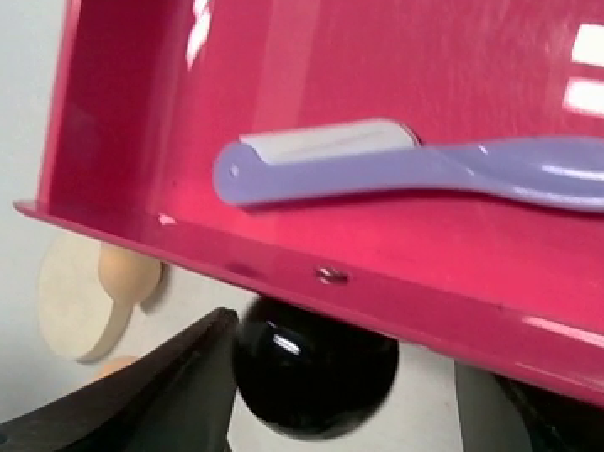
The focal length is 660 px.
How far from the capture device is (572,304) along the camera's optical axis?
0.376ft

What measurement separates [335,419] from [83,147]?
3.73 inches

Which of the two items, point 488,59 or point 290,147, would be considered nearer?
point 488,59

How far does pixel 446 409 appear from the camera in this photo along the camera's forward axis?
25.6 centimetres

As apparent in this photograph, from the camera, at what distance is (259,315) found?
13.6 centimetres

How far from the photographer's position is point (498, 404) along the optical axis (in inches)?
3.70

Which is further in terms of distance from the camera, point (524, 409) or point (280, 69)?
point (280, 69)

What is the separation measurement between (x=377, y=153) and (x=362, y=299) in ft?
0.11

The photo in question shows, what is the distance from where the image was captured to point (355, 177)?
139mm

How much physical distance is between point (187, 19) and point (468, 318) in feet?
0.37

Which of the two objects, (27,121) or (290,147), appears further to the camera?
(27,121)

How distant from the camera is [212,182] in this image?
17.1 cm

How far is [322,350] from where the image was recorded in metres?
0.13

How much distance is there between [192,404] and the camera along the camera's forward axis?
0.11 metres

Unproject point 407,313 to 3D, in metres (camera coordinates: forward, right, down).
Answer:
(0.113, 0.019, 0.015)

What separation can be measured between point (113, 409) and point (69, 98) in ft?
0.33

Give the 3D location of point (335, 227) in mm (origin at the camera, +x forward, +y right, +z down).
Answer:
(148, 8, 0)

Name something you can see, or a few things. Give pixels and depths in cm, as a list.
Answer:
- thin lavender stick [450,168]: 12.6 cm
- round black knob [315,365]: 12.7 cm
